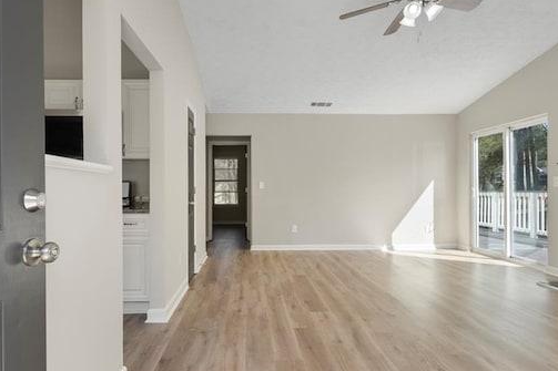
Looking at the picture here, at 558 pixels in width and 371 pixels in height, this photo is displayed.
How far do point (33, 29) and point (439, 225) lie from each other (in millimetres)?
6396

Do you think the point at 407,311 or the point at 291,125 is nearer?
the point at 407,311

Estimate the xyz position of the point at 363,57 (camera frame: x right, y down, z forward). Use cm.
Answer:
(106, -164, 443)

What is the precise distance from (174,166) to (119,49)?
1.44 m

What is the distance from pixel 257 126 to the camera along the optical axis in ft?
19.2

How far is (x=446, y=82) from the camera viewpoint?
5.11 metres

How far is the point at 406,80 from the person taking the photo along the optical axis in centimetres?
501

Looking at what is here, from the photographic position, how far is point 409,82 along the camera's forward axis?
507 cm

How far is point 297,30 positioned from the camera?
12.7 feet

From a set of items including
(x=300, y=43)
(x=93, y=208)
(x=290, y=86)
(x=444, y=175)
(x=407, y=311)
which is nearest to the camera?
(x=93, y=208)

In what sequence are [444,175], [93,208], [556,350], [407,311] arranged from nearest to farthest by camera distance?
[93,208]
[556,350]
[407,311]
[444,175]

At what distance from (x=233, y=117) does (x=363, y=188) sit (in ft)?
8.36

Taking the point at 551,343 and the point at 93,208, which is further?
the point at 551,343

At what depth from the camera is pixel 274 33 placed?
3.91 meters

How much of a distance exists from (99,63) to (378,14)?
308 centimetres

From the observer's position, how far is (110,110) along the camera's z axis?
5.44ft

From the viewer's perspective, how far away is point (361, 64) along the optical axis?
15.1 ft

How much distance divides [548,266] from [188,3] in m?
5.17

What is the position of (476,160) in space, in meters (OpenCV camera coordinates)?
(3.25, -0.42, 5.84)

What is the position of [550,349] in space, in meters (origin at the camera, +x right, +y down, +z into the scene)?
(1.77, 1.07, 2.32)

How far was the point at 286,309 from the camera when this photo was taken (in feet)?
9.71

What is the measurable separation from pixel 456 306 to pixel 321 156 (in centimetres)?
333

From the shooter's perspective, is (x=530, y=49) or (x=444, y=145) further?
(x=444, y=145)
